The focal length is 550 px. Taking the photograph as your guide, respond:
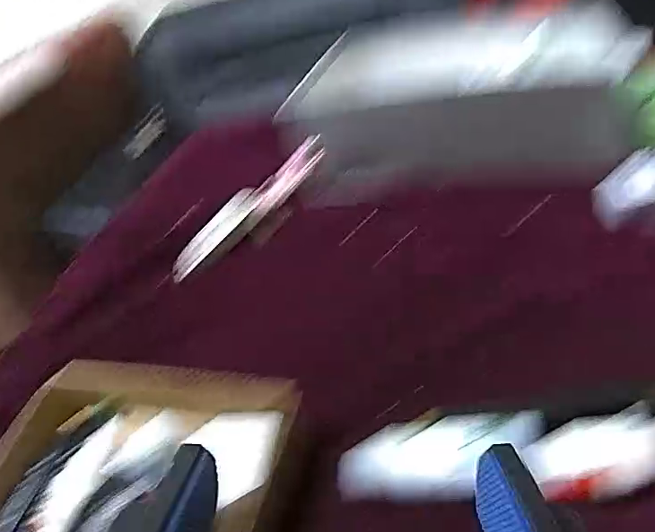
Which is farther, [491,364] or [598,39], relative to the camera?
[598,39]

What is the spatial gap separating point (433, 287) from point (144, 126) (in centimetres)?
154.4

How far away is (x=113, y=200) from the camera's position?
1.390 meters

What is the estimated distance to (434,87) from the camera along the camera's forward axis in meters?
0.437

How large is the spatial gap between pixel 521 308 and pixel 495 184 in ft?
0.503

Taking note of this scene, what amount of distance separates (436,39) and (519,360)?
15.96 inches

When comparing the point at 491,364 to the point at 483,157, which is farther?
the point at 483,157

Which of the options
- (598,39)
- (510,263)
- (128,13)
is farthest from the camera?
(128,13)

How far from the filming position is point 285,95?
148.8 cm

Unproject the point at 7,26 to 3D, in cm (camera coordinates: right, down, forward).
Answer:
(-133.5, -103.8, 190.6)

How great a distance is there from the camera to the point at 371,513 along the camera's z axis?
26.7 cm

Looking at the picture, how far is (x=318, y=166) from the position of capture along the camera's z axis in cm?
52.0

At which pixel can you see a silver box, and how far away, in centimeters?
(460, 106), 44.2 centimeters

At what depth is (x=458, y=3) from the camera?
1.336 metres

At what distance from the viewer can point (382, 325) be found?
1.231 feet

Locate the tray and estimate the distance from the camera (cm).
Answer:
(282, 446), 29.0 cm

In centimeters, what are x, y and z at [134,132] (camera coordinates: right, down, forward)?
(-61.8, -43.8, 168.3)

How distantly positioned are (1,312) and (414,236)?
51.19 inches

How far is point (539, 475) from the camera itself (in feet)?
0.750
